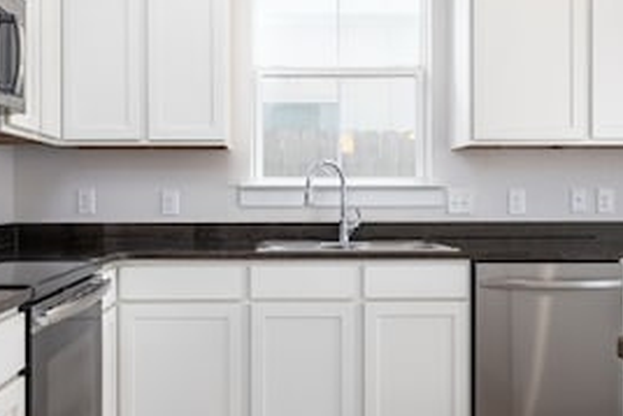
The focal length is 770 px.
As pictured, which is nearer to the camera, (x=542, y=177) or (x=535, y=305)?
(x=535, y=305)

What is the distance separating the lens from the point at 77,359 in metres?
2.34

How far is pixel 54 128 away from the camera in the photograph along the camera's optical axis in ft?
10.8

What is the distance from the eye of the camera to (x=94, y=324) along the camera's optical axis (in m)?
2.53

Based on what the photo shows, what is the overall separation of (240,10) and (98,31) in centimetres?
75

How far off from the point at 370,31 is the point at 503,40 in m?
0.72

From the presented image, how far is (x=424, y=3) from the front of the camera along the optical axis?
12.6ft

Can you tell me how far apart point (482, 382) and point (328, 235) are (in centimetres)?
102

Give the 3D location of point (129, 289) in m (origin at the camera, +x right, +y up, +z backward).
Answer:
(-0.75, -0.33, -3.15)

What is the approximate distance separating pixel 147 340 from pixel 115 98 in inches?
42.6

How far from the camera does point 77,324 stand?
2.32 m

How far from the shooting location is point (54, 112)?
330cm

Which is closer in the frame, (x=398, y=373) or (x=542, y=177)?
(x=398, y=373)

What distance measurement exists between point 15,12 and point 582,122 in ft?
7.86

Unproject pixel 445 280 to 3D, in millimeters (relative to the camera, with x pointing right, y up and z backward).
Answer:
(555, -300, -3206)

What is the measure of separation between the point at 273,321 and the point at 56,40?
5.06 ft

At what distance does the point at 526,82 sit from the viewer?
136 inches

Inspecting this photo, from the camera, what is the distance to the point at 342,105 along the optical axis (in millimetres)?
3864

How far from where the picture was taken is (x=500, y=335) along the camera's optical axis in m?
3.19

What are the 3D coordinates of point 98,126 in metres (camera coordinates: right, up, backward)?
(-0.95, 0.36, -3.42)

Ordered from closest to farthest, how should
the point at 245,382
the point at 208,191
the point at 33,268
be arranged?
the point at 33,268 → the point at 245,382 → the point at 208,191

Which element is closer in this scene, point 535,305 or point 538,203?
point 535,305

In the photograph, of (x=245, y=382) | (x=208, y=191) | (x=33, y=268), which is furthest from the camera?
(x=208, y=191)
